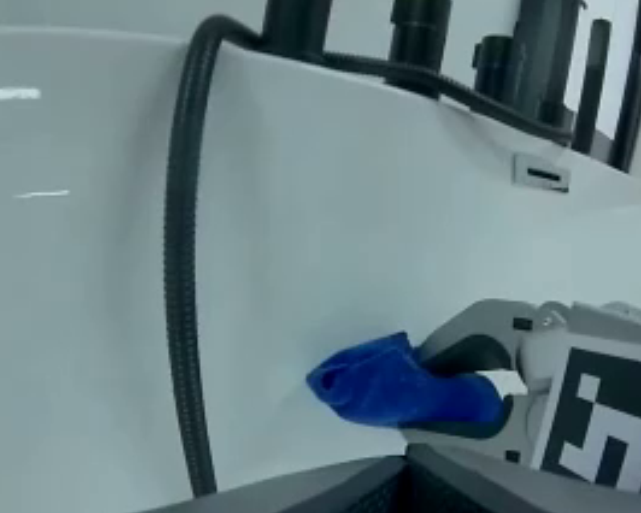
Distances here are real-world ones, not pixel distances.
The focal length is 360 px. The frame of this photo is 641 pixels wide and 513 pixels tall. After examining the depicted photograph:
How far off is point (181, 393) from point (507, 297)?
278 millimetres

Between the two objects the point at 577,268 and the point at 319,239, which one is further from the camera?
the point at 577,268

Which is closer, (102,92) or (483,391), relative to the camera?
(102,92)

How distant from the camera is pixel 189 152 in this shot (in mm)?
153

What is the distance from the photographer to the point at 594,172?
14.49 inches

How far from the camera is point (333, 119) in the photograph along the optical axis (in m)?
0.210

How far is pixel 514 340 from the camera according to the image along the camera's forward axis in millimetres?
162

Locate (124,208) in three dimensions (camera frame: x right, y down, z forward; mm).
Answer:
(-94, -23, 170)

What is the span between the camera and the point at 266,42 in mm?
206

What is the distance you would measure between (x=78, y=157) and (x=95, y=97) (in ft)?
0.093

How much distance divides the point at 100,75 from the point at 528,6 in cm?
120.2

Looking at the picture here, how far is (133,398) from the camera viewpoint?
17.7 centimetres

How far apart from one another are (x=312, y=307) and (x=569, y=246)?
32.0cm

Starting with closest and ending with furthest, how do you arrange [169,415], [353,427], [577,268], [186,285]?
1. [186,285]
2. [169,415]
3. [353,427]
4. [577,268]

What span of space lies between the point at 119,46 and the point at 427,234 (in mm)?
214

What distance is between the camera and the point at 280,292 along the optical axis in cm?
20.6

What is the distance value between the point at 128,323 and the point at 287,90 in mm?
145

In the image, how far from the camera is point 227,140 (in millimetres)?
185

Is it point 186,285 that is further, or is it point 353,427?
point 353,427

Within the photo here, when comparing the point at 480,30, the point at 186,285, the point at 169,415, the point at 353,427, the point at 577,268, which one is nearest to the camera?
the point at 186,285

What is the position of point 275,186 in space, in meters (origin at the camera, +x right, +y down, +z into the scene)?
(-0.024, -0.038, 0.199)

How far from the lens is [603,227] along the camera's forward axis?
39.1 centimetres

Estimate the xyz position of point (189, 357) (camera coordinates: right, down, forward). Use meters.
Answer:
(-0.058, 0.043, 0.157)
